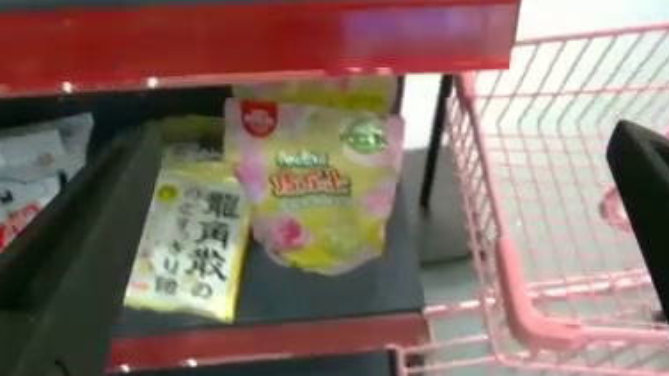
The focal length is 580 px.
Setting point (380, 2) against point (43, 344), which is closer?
point (43, 344)

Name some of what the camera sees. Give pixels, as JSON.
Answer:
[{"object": "pink cart", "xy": [552, 329]}]

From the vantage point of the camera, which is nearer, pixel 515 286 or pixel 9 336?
pixel 9 336

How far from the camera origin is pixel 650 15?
187.2 cm

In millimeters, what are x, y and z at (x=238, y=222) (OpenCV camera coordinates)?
(-110, 39, 671)

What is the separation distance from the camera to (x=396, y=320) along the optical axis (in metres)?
0.640

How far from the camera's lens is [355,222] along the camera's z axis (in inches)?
23.68

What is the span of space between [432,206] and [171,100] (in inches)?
27.59

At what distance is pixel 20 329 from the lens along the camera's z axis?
0.073m

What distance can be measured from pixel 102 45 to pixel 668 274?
0.861 feet

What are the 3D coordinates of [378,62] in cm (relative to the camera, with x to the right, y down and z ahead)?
(2.2, -6.4, 29.7)

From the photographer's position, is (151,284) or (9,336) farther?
(151,284)

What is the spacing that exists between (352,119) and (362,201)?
8.6cm

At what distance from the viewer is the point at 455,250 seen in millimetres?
1244

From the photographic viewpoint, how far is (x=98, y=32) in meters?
0.279

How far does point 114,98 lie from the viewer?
738 millimetres

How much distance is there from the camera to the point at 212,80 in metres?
0.295

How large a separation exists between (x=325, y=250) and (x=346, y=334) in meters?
0.097
